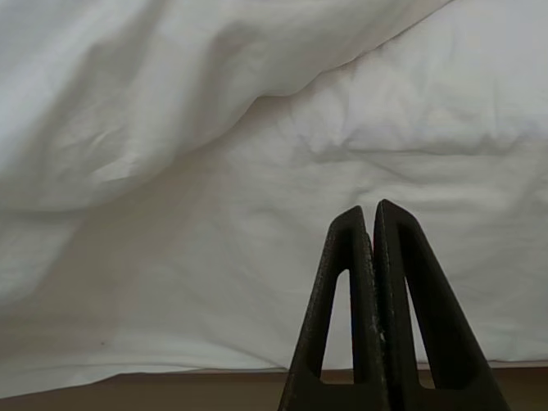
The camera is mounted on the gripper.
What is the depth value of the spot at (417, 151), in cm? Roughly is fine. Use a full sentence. The spot at (417, 151) appears at a camera distance of 36 cm.
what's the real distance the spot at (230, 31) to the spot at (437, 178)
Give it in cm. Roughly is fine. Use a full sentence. Measured in 3D, the distance from the spot at (230, 31) to the spot at (437, 178) is 17 cm.
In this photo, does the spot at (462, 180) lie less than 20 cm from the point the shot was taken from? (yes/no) No
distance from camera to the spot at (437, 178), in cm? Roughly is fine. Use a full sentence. The spot at (437, 178) appears at a camera distance of 37 cm.
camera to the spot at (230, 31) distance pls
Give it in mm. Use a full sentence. The distance between the lens and the spot at (230, 31) is 295 mm.
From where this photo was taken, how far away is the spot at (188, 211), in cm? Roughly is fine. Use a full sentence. From the lens, the spot at (188, 211) is about 40 cm away.
